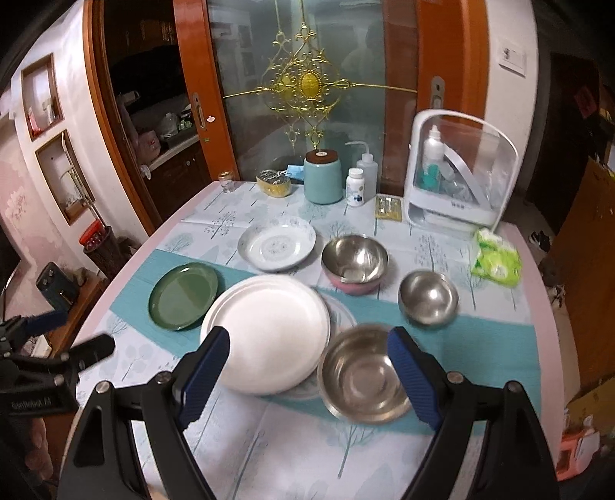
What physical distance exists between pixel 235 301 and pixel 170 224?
1.440 ft

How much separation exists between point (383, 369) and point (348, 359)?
0.197 ft

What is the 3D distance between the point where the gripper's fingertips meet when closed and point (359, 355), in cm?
24.6

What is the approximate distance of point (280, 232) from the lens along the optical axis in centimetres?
56.3

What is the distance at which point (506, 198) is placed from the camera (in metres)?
0.378

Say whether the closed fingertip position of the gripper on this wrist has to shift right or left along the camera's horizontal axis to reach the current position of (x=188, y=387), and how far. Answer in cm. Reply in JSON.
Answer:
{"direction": "left", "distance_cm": 4.8}

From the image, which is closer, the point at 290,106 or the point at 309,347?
the point at 309,347

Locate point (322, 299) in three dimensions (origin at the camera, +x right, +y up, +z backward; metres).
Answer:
(0.025, -0.063, -0.430)

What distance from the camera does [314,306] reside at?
417 millimetres

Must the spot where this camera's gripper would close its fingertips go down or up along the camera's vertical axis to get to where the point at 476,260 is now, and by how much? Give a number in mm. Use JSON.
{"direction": "up", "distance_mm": 46}

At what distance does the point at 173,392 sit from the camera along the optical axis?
72mm

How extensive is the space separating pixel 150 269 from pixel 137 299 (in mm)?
100

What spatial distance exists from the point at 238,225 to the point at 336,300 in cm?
34.8

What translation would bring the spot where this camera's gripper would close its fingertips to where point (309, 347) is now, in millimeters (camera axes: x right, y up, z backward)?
(0, -99, -238)

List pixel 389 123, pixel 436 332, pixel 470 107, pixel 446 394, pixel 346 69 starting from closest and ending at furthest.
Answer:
pixel 446 394 → pixel 436 332 → pixel 470 107 → pixel 346 69 → pixel 389 123

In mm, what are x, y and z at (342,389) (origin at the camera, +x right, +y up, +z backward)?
(50, -185, -312)

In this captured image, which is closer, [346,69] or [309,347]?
[309,347]

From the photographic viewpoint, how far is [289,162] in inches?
29.57

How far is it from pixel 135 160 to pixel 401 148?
4.447 ft

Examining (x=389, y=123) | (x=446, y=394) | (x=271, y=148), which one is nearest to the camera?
(x=446, y=394)

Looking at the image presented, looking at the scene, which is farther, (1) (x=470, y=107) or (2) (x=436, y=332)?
(1) (x=470, y=107)

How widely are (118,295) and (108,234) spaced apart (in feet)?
3.205

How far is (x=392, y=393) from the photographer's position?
0.297 metres

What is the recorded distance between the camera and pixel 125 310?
437 millimetres

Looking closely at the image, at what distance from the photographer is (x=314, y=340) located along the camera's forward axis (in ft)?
1.233

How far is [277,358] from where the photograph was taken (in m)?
0.358

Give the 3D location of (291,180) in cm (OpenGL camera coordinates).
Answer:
(-5.4, 27.2, -72.5)
